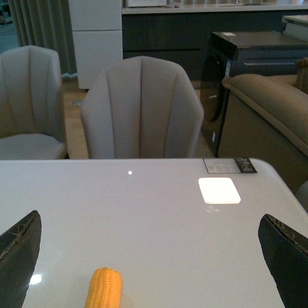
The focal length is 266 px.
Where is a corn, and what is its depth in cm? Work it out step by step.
Pixel: (102, 292)
Endpoints: (88, 292), (121, 297)
Apparent size = √((121 - 88)² + (297 - 292)²) = 33 px
Real size ≈ 5.0 cm
Depth = focal length · real size / apparent size = 266 · 5.0 / 33 = 40.3 cm
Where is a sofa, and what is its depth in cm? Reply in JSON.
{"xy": [277, 120], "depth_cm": 122.0}
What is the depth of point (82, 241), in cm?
53.5
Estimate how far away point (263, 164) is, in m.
0.771
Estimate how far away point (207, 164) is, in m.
0.761
